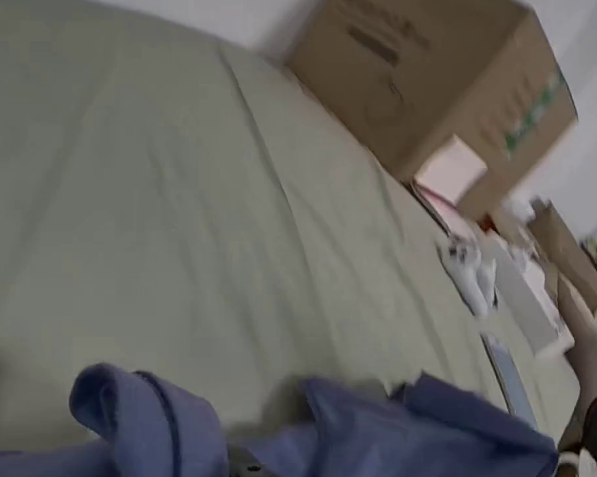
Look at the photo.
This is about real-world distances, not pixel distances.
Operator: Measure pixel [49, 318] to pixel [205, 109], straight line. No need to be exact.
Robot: approximately 15 in
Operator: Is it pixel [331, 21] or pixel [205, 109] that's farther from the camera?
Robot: pixel [331, 21]
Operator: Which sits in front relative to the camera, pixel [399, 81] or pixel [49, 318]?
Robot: pixel [49, 318]
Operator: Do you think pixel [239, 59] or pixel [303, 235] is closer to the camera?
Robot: pixel [303, 235]
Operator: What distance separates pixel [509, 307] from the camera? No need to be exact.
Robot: approximately 28 in
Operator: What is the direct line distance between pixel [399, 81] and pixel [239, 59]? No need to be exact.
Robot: approximately 15 in
